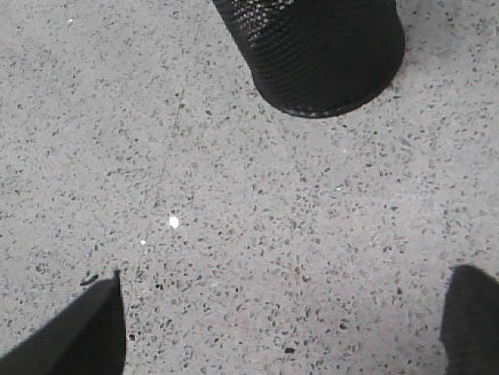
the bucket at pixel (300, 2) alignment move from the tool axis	right 0.7 centimeters and up 5.3 centimeters
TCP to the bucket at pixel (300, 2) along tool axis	11.8 centimeters
